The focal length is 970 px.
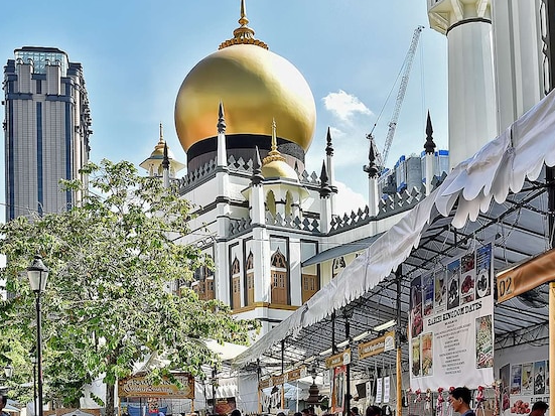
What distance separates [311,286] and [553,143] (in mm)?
54372

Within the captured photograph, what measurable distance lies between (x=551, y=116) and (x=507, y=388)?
12.6m

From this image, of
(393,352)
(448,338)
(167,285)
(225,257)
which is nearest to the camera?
(448,338)

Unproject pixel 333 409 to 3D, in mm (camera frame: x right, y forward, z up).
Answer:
(1124, 19342, -4023)

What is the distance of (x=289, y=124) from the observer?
6595 cm

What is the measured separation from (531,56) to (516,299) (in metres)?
12.6

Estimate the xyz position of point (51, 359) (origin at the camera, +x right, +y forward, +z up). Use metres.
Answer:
(-6.98, 29.58, -4.68)

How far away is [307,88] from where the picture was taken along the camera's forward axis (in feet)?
223

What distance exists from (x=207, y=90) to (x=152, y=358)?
40346 mm

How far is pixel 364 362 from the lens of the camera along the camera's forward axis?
28670mm

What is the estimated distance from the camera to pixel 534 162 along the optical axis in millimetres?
7136

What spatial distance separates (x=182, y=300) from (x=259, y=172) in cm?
3294

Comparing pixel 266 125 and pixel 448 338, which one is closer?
pixel 448 338

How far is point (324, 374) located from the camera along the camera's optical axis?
32.3 metres

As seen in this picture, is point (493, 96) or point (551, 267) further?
point (493, 96)

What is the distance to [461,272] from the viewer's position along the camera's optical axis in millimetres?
10528

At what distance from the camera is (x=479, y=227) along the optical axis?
452 inches

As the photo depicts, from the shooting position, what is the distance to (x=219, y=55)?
66.4m

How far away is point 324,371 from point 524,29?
11.3 metres

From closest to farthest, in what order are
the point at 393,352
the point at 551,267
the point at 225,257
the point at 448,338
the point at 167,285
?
the point at 551,267 < the point at 448,338 < the point at 393,352 < the point at 167,285 < the point at 225,257

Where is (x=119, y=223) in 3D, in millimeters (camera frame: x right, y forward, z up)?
(-4535, 27514, -433)

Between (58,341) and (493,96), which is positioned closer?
(58,341)

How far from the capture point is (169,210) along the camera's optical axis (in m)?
29.2
